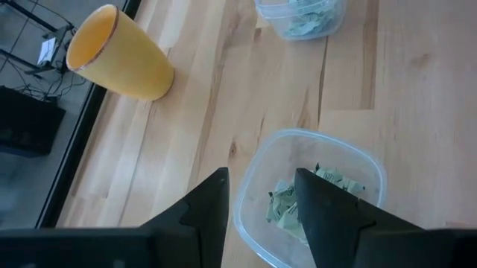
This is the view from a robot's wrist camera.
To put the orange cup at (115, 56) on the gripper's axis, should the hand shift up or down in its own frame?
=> Up.
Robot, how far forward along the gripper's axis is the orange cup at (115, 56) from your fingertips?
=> Approx. 16.7 cm.
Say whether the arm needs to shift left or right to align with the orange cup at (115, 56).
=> Left.
